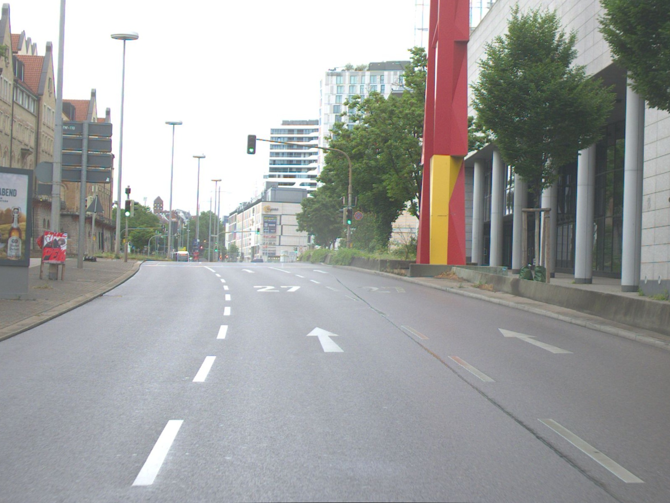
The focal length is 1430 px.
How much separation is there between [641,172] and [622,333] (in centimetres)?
2537

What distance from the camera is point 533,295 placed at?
1333 inches

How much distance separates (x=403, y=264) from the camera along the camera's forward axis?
55962 mm

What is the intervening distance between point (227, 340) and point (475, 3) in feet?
106

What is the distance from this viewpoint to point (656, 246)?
4227 centimetres

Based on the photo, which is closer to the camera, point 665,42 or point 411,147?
point 665,42

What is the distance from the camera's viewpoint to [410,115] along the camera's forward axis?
65.3m

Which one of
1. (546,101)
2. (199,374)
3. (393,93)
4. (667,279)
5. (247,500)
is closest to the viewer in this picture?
(247,500)

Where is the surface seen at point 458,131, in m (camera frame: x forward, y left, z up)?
(50.22, -4.33, 4.16)

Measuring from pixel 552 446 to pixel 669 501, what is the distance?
85.4 inches

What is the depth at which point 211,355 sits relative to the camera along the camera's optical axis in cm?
1805

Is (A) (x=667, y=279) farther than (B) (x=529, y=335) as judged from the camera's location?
Yes

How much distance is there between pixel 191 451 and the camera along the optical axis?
10.2 meters

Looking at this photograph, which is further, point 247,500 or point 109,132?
point 109,132

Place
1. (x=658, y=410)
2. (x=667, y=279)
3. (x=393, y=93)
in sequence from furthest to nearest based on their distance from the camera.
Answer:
1. (x=393, y=93)
2. (x=667, y=279)
3. (x=658, y=410)

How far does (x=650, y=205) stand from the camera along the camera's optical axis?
4668 centimetres

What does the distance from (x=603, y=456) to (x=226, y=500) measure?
303 centimetres

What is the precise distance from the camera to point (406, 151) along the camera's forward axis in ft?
257

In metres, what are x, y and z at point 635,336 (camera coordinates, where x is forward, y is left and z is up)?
(21.53, -4.52, -1.27)

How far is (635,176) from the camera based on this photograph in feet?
154

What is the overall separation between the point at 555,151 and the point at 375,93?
2970 centimetres

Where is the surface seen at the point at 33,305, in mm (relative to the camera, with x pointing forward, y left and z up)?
(26457, 5556, -982)

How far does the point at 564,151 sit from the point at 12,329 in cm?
1960
